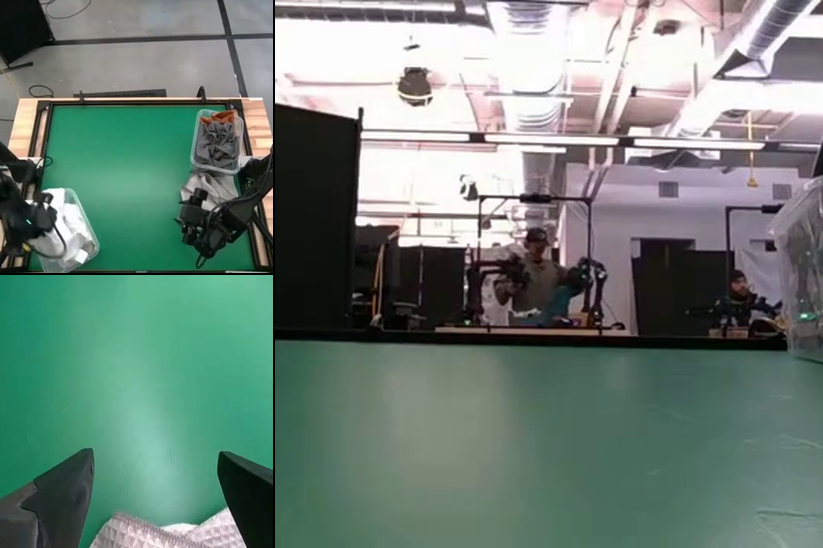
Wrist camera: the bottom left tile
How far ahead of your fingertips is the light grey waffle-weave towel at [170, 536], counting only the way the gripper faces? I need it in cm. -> 6.6 cm.
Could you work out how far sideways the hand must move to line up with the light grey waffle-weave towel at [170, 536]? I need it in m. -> Roughly 0.020 m right.
